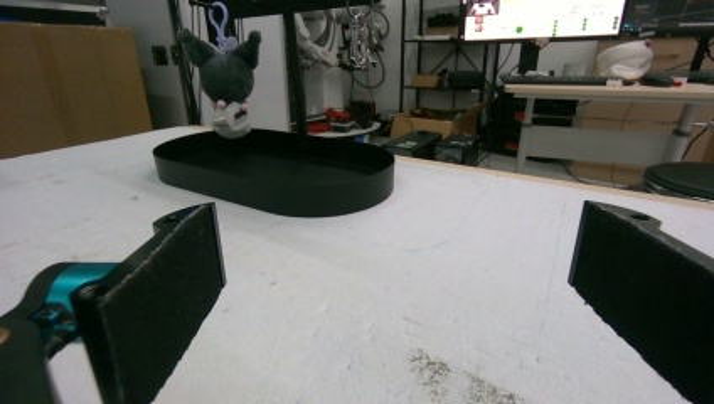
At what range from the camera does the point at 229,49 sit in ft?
1.479

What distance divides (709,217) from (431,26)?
3132mm

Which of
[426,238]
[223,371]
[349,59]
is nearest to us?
[223,371]

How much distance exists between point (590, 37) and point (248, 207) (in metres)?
1.627

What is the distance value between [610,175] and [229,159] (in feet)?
7.657

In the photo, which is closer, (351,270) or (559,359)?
(559,359)

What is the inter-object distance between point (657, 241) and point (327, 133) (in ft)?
9.214

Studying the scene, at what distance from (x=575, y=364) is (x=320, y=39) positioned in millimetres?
3059

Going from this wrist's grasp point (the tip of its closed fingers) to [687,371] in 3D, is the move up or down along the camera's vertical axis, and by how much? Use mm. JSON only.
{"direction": "down", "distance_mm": 22}

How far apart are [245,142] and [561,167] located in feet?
8.048

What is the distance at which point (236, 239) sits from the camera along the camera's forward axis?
0.931ft

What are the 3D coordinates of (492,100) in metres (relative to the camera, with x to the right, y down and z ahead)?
(0.995, -0.748, 2.656)

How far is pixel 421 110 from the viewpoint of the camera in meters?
2.873

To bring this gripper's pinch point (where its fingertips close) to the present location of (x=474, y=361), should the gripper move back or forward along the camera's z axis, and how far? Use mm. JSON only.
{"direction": "forward", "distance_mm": 60}

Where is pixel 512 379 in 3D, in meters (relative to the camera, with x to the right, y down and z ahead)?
(0.070, 0.079, 0.163)

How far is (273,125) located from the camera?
2.645 metres

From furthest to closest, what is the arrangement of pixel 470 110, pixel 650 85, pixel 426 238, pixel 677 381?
pixel 470 110 > pixel 650 85 > pixel 426 238 > pixel 677 381

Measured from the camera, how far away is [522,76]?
57.55 inches

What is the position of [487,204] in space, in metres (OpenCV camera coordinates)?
(0.122, 0.002, 0.340)

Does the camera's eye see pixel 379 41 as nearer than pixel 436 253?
No

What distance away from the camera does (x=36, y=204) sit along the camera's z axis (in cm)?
35.3

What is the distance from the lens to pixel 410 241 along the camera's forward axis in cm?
27.8

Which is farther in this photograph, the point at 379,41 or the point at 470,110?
the point at 379,41

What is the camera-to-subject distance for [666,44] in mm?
1833

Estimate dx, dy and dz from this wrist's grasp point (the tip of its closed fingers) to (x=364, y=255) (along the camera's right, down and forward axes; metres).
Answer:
(-0.003, 0.029, 0.150)

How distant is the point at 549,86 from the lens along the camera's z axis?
4.180ft

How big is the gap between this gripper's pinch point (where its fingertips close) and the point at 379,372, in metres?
0.089
